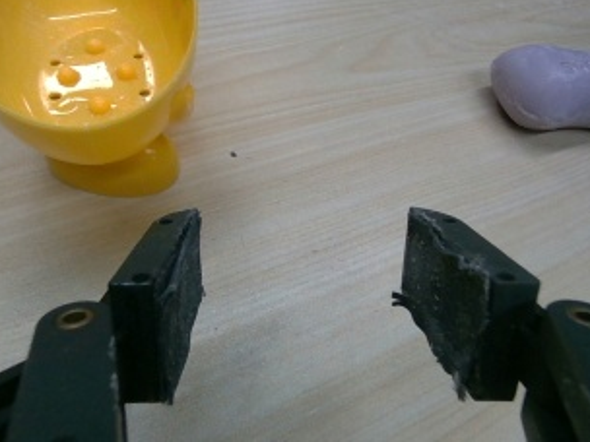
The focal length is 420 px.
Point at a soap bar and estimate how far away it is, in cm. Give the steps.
Location: (589, 88)
Opposite edges: (584, 128), (587, 51)
Size in pixels = sqrt((587 - 584)**2 + (128 - 51)**2) = 77 px
True size ~ 3.9 cm
Distance from the camera = focal length * true size / size in pixels = 420 * 3.9 / 77 = 21.3 cm
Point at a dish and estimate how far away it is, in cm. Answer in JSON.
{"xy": [90, 74], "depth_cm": 16.1}
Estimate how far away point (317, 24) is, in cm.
25.7
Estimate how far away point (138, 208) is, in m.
0.157
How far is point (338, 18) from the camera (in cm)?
26.6
